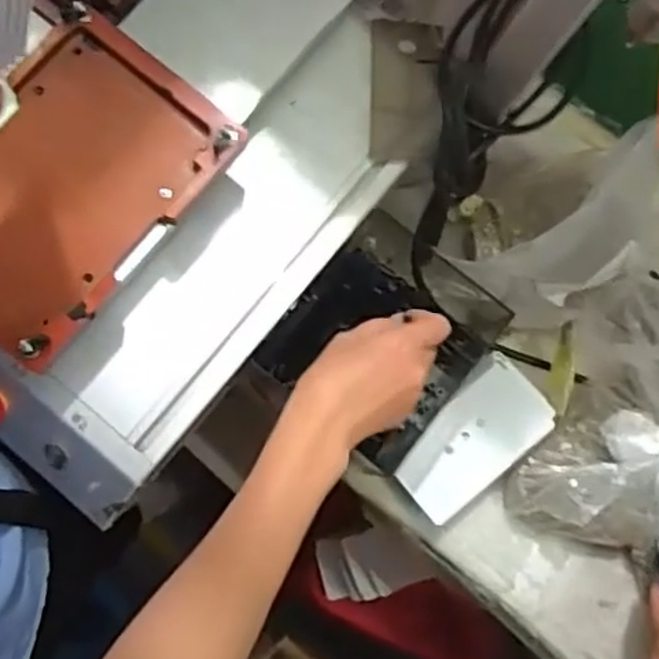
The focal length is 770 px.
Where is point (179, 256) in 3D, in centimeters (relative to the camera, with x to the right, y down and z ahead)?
(-11.2, -5.4, 55.8)

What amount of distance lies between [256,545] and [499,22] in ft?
1.378

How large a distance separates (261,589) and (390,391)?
0.152m

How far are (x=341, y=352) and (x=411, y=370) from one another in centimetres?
5.1

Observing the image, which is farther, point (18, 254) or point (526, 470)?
point (526, 470)

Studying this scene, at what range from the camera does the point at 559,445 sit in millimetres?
709

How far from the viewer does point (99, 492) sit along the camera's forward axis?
0.557m

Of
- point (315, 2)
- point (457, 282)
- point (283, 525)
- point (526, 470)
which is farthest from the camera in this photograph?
point (526, 470)

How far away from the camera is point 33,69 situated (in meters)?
0.521

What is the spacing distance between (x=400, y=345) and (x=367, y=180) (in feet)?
0.463

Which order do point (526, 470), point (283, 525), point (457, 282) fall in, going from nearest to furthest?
point (283, 525), point (457, 282), point (526, 470)

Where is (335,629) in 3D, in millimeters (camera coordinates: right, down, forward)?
(7, 493, 1307)

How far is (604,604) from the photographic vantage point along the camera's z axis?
713 mm

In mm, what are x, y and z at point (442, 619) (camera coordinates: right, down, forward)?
(140, 363, 1008)

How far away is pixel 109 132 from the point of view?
0.520 metres

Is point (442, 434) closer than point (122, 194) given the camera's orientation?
No

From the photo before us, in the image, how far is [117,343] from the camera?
0.553 metres

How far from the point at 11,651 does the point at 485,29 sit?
56.2 centimetres

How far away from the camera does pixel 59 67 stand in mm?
525

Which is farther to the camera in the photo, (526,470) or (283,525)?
(526,470)

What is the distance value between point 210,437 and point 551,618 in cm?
43.5

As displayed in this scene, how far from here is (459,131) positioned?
0.562 metres

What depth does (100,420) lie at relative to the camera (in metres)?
0.548
